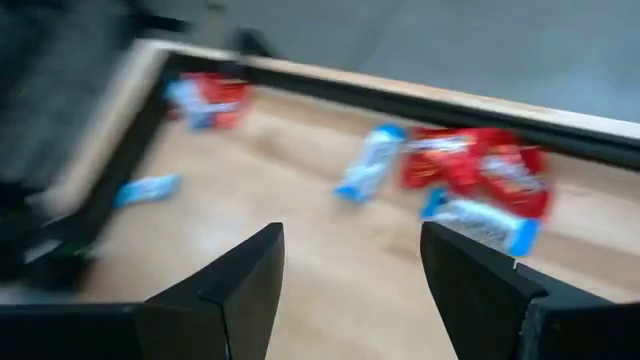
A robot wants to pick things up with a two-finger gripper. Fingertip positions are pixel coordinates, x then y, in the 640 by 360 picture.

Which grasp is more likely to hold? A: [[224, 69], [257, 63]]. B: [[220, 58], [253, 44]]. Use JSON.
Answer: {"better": "B", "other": "slips"}

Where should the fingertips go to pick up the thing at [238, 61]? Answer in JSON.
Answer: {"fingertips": [[221, 49], [259, 53]]}

